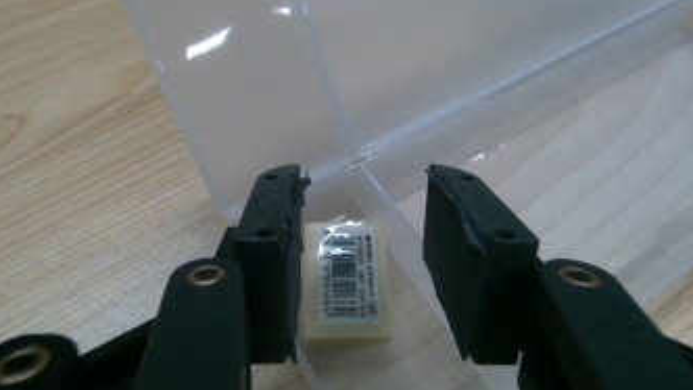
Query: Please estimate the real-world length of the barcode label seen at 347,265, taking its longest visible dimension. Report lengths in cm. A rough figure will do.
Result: about 3 cm
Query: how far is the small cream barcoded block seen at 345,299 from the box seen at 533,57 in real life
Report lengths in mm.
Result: about 107 mm
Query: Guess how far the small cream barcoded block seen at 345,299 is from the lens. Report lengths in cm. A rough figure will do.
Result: about 12 cm
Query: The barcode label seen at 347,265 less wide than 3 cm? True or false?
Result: true
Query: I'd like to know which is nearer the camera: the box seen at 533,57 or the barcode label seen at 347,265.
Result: the barcode label
